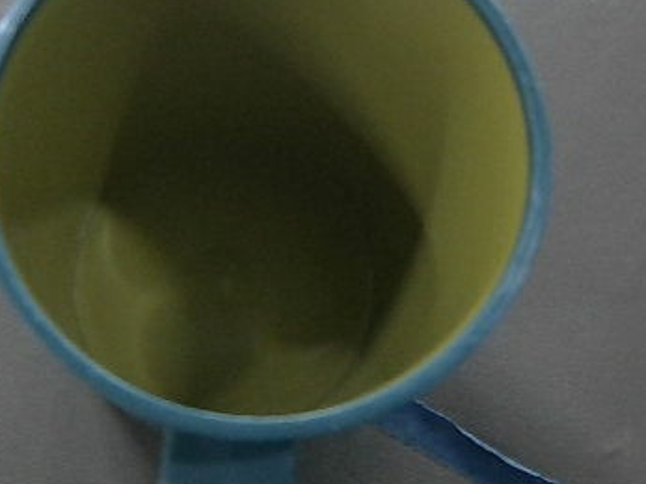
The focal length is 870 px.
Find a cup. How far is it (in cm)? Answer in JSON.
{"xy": [257, 161], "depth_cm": 21.2}
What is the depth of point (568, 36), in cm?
24.9
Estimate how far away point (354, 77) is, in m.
0.174
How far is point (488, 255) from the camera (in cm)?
13.3
